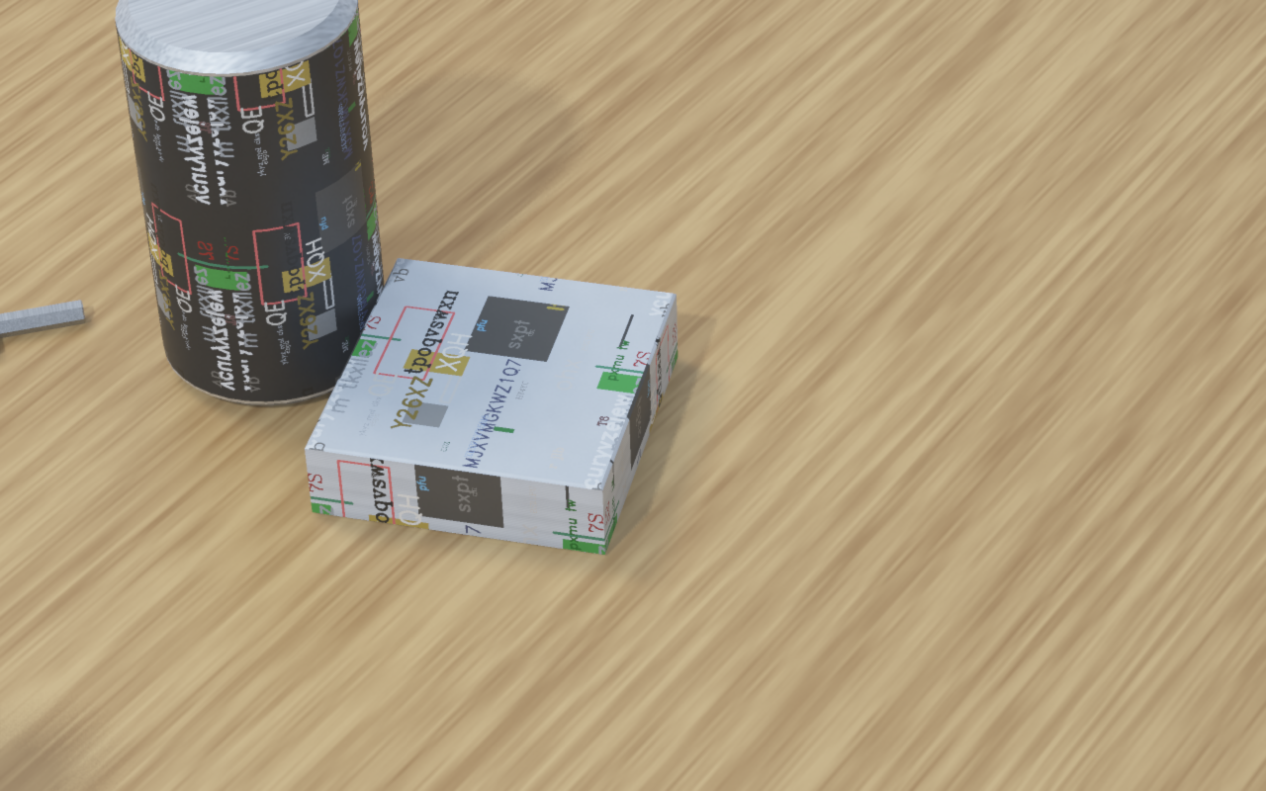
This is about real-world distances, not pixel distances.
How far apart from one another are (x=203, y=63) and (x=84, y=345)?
134 millimetres

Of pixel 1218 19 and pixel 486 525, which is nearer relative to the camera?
pixel 486 525

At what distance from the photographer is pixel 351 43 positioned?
901mm

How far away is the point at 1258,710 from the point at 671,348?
0.674 feet

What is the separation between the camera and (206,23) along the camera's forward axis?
2.924 feet

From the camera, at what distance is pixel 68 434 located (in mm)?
950

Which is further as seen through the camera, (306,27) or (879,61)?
(879,61)

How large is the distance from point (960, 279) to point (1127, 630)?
0.514 feet

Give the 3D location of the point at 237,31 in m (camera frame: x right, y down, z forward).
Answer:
(-0.106, -0.098, 0.888)

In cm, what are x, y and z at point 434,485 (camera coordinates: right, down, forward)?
(-5.4, 2.5, 90.3)

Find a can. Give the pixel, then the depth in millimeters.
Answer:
(254, 188), 904 millimeters

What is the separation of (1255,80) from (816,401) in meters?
0.217

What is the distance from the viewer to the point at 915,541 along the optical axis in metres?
0.906

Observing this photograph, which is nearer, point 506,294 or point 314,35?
point 314,35

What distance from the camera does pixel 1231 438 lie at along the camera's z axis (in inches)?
36.84

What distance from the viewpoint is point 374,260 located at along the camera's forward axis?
95.0 cm

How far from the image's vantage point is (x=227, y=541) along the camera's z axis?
35.95 inches

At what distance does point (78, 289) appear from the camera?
3.290 ft
